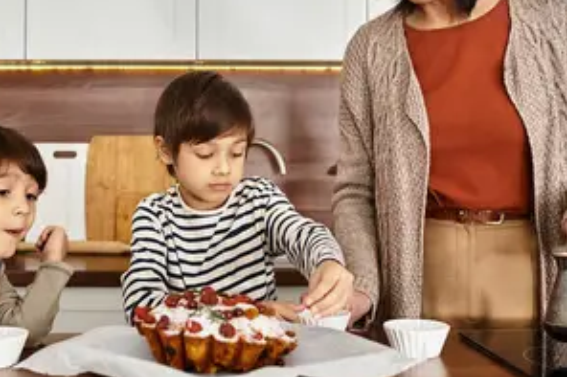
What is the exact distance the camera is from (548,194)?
1.60 m

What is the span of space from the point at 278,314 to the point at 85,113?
175 cm

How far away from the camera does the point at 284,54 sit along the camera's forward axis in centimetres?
257

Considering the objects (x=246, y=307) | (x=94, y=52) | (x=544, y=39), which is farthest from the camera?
(x=94, y=52)

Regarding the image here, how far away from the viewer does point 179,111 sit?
155cm

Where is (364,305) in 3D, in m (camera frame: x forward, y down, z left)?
(1.52, 0.18, -0.13)

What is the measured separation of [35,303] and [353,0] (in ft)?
4.87

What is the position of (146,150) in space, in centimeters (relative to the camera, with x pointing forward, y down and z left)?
(267, -11, 39)

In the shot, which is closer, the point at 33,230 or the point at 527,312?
the point at 527,312

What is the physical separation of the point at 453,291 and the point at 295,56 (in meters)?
1.10

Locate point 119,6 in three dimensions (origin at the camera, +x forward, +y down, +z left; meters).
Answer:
(2.52, -0.49, 0.44)

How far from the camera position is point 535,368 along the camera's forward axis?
1.12 metres

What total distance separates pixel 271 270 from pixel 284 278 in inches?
22.3

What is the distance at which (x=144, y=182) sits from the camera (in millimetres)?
2657

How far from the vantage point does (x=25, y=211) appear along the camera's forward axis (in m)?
1.46

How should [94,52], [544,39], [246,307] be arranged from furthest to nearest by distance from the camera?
[94,52], [544,39], [246,307]

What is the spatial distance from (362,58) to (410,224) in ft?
1.06

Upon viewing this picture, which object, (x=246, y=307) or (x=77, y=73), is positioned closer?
(x=246, y=307)

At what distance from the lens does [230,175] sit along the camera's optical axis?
1.60 metres

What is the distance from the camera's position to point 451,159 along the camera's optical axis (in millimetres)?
1644

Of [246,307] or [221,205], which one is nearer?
[246,307]

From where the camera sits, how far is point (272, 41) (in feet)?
8.40

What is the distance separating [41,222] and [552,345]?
178 cm
